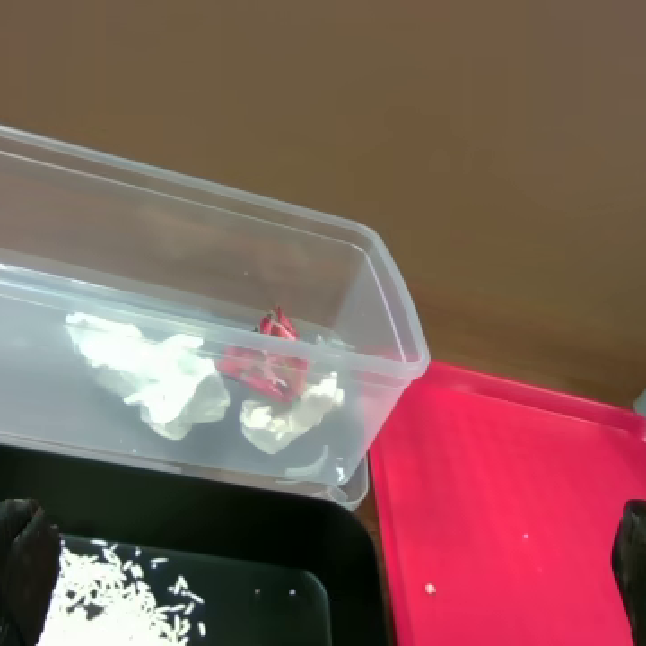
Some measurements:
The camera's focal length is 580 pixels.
left or right of the jaws: the red tray seen at [512, 463]
A: left B: right

B

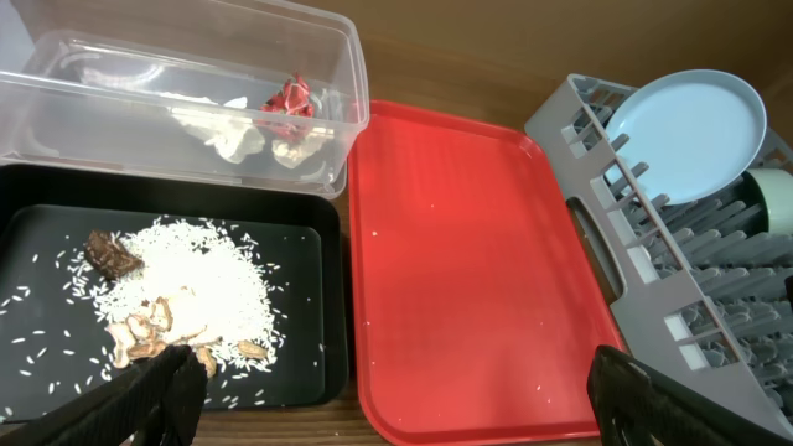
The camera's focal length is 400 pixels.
left or right of the jaws: the red tray seen at [483, 317]
A: right B: left

A

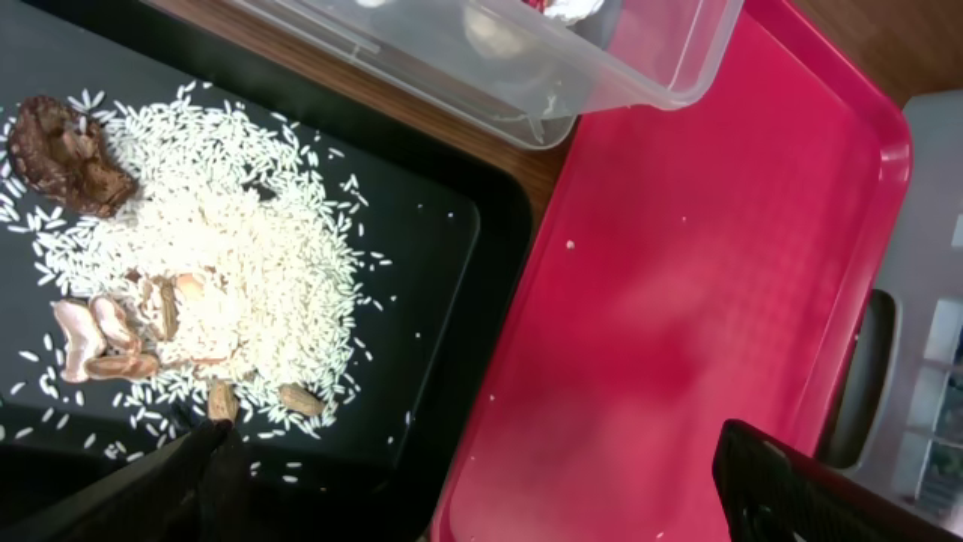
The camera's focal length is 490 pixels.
left or right of the jaws: the black tray seen at [459, 253]
A: right B: left

B

